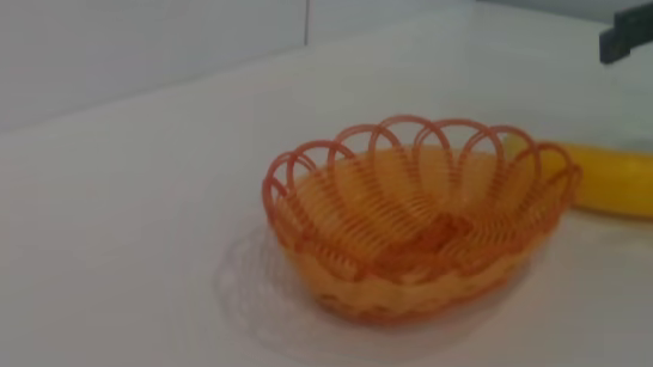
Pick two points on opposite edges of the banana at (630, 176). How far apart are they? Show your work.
Real span ≈ 3.7 cm
Edge pixels: (625, 215), (633, 154)
Span in the image = √((633 − 625)² + (215 − 154)²) = 62 px
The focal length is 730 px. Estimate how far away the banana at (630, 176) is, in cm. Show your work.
Depth = focal length × real span ÷ span in the image = 730 × 3.7 ÷ 62 = 43.6 cm
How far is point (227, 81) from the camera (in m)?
0.609
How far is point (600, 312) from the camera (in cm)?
33.8
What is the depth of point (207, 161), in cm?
46.6
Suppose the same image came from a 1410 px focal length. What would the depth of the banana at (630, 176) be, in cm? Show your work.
Depth = focal length × real span ÷ span in the image = 1410 × 3.7 ÷ 62 = 84.1 cm
